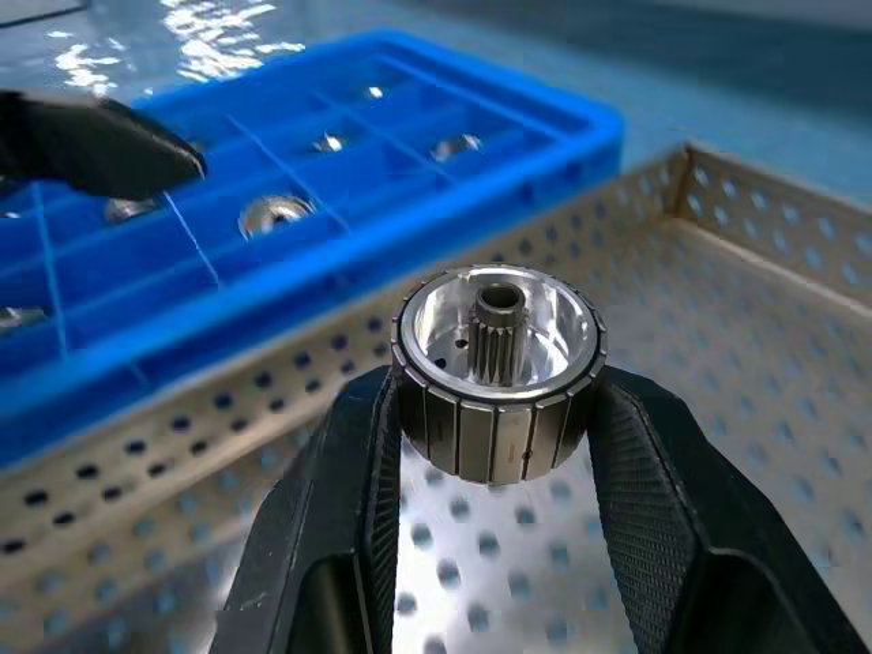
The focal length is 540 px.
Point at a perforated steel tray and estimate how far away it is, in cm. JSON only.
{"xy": [725, 273], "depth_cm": 24.1}
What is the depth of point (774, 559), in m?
0.055
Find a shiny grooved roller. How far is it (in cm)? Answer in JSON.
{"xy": [500, 344], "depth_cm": 8.8}
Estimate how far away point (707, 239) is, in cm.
25.9
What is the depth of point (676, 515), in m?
0.061
